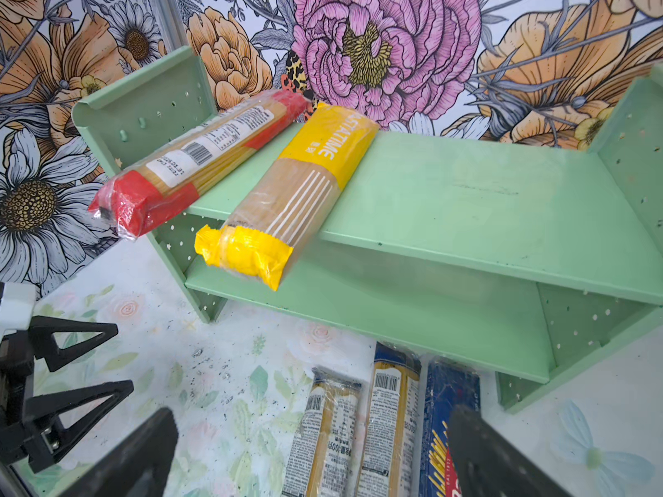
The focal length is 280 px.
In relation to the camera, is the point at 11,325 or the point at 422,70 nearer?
the point at 11,325

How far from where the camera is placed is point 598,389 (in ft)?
1.45

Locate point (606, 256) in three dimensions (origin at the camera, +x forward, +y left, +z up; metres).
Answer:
(0.240, -0.219, -0.007)

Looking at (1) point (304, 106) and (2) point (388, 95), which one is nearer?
(1) point (304, 106)

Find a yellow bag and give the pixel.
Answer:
(300,184)

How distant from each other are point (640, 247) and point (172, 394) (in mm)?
576

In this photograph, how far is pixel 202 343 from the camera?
0.47m

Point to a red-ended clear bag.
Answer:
[198, 158]

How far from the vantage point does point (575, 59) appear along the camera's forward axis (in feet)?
1.34

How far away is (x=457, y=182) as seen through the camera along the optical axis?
306mm

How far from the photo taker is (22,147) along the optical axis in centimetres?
49.2

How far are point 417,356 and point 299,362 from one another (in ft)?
0.64

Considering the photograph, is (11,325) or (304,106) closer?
(11,325)

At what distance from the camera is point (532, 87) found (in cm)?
44.6

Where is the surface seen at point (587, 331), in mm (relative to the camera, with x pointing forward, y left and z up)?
(300, -260, -80)

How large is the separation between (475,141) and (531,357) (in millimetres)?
250

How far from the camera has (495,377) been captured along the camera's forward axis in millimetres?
446

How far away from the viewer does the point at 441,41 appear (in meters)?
0.46

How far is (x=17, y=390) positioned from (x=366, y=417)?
0.40 m
